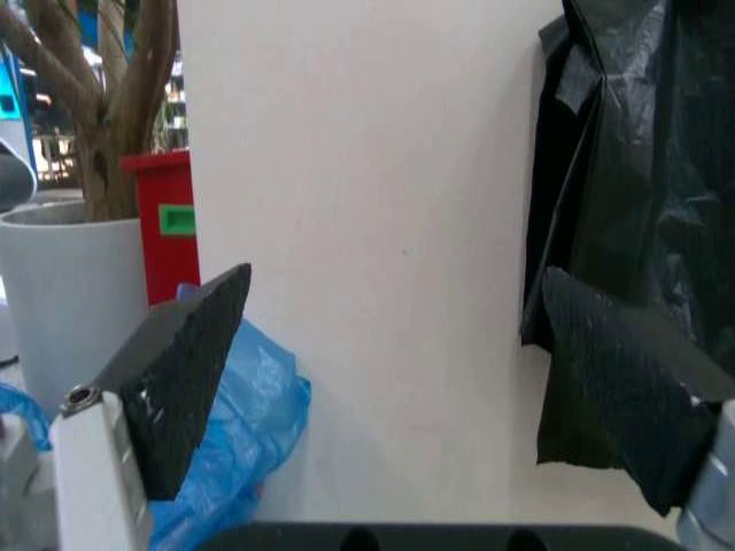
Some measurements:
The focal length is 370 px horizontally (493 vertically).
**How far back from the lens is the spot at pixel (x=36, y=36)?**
roughly 30.6 inches

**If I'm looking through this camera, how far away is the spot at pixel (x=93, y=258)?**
roughly 27.6 inches

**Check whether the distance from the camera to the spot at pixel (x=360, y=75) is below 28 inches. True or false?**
true

